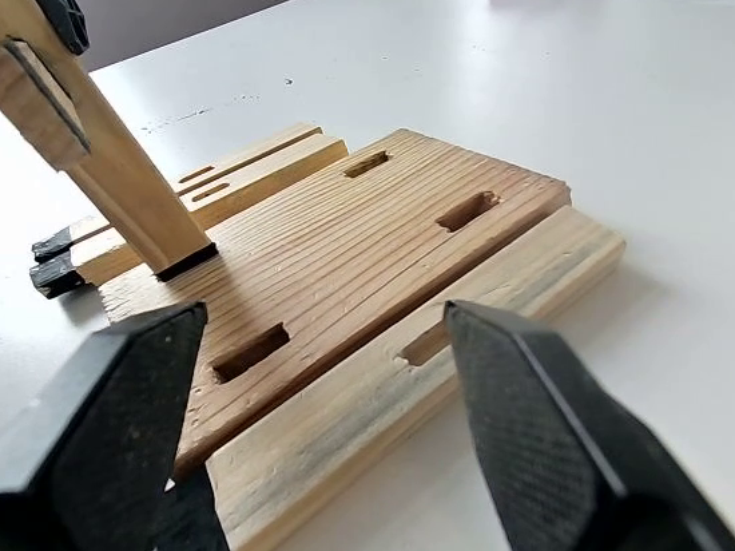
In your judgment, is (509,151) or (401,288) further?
(509,151)

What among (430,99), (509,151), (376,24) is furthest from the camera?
(376,24)

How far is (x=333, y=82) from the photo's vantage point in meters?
0.46

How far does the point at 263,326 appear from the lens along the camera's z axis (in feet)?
0.55

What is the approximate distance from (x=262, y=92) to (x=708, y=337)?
0.46m

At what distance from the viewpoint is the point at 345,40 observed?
21.96 inches

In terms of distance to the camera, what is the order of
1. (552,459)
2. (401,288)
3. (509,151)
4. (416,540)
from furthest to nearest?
1. (509,151)
2. (401,288)
3. (416,540)
4. (552,459)

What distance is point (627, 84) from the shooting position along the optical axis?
1.084 ft

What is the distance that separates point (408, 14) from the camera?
1.969 feet

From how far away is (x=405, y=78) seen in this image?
426 mm

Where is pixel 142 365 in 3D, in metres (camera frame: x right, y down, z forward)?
(-0.040, 0.016, 0.070)

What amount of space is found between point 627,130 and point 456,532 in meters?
0.28

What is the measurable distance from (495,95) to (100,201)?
0.31 metres

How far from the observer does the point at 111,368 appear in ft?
0.20

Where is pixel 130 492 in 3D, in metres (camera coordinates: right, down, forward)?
(-0.039, 0.036, 0.064)

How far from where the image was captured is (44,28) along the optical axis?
147 mm

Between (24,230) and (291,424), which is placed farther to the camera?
(24,230)

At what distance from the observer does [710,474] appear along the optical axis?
13.4 centimetres

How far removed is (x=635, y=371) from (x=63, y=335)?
0.29 meters

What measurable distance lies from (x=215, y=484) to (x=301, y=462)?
0.03 metres

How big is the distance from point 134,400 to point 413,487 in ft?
0.34

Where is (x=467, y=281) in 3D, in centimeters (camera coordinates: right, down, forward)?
(4.2, 0.3, 17.5)

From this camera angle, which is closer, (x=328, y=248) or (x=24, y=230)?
(x=328, y=248)
